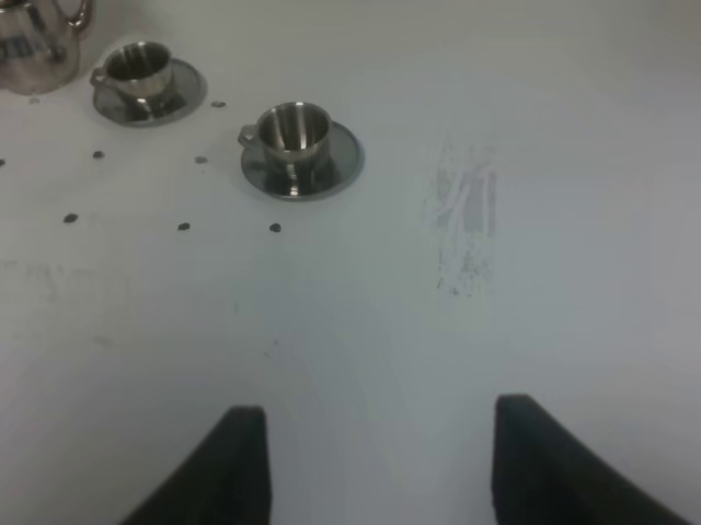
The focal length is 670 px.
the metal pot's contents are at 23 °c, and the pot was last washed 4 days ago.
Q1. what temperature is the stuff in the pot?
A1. the pot's contents are at 23 °c.

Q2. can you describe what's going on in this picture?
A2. two small shiny metal cups sit on matching saucers on a pale, scuffed surface, with part of a metal pot in the top left corner. there are some dark spots and a patch of grey scrape marks on the surface. two dark gripper fingers poke in from the bottom edge.

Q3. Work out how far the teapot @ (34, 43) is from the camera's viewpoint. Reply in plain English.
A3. The depth of the teapot @ (34, 43) is 58.3 centimetres.

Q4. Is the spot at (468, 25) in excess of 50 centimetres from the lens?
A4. Yes.

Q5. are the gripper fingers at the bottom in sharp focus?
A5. no, they're blurry

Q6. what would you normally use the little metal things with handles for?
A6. they're cups, normally used for drinking something like coffee or tea.

